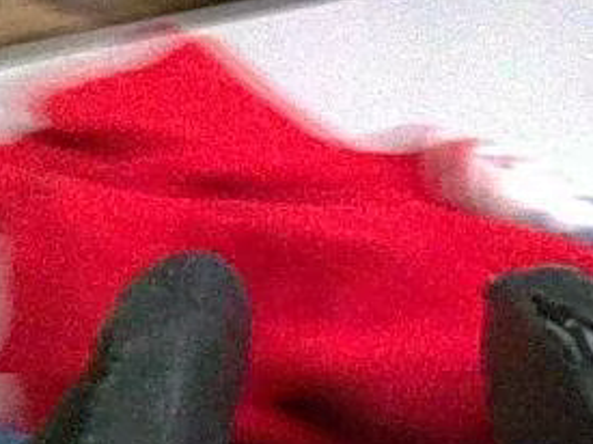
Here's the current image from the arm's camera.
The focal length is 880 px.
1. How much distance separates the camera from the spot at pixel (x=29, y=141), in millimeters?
457 mm
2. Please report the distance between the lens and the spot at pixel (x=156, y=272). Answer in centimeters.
9.1 cm
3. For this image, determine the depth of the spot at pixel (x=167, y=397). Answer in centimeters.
6.9 cm
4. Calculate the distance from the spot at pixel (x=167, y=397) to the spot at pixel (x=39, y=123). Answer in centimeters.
41.5 cm
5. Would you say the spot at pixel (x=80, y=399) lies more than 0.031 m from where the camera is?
yes
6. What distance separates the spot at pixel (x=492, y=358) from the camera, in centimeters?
9.5 cm
